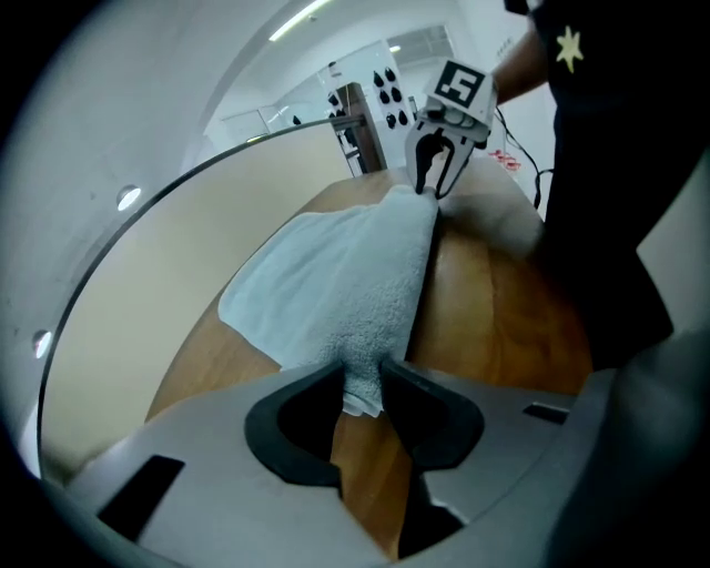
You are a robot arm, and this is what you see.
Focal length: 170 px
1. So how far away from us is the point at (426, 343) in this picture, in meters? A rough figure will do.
approximately 0.12 meters
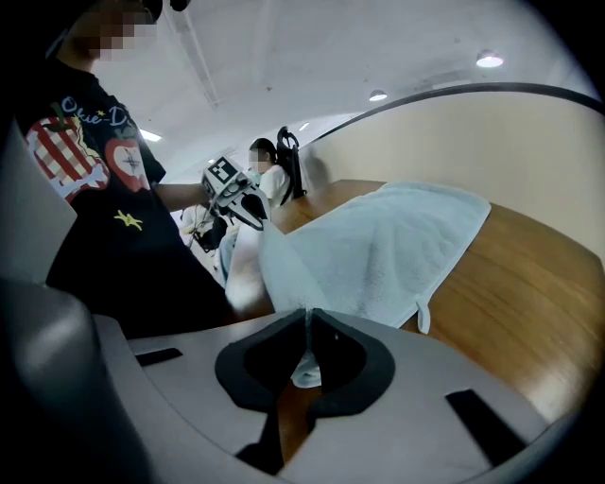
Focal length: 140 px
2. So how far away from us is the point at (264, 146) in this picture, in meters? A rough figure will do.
approximately 0.90 meters
